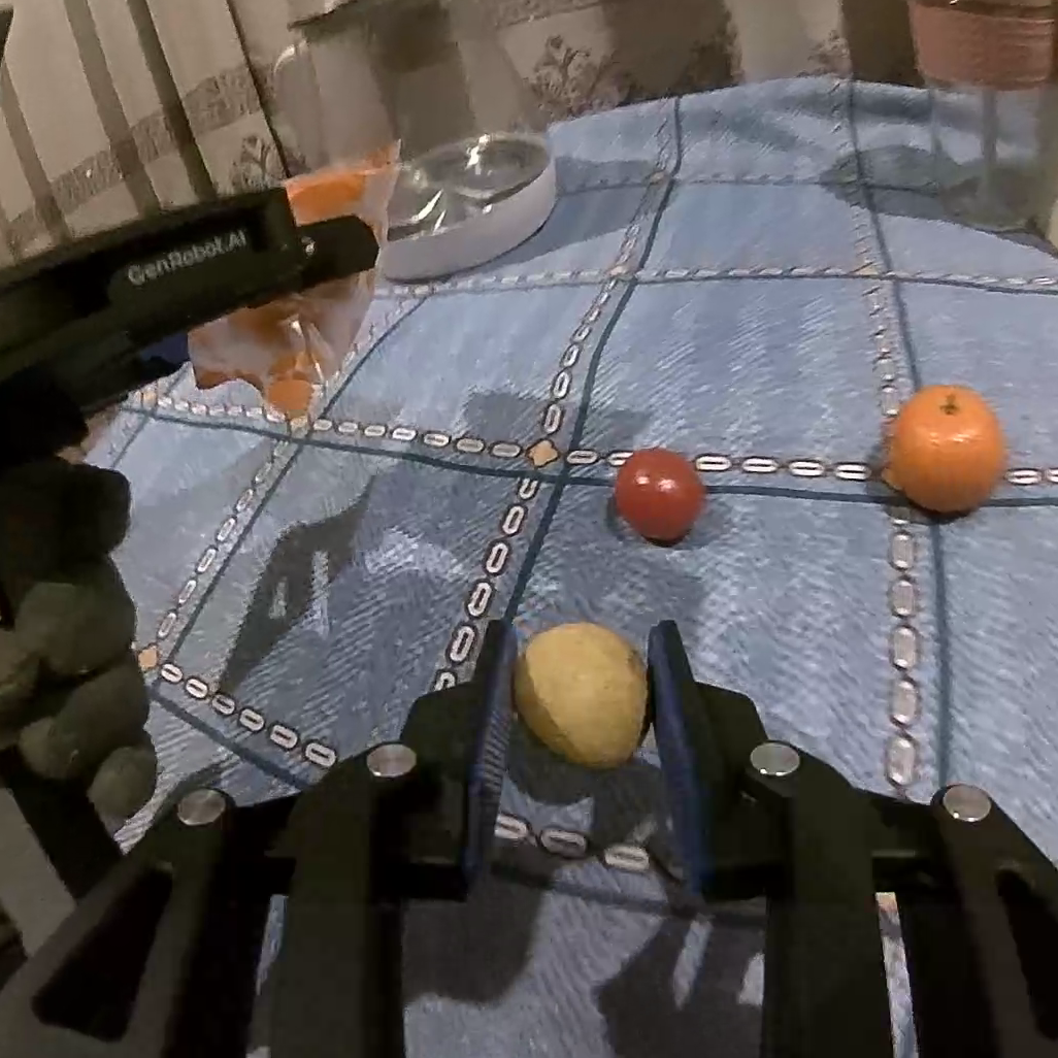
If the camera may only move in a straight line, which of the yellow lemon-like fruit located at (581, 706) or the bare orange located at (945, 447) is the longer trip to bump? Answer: the bare orange
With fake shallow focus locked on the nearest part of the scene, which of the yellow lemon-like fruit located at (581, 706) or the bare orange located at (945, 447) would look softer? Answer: the bare orange
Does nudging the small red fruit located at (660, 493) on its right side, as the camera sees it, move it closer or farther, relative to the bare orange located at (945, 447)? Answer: farther
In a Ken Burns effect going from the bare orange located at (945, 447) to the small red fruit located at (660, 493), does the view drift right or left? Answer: left
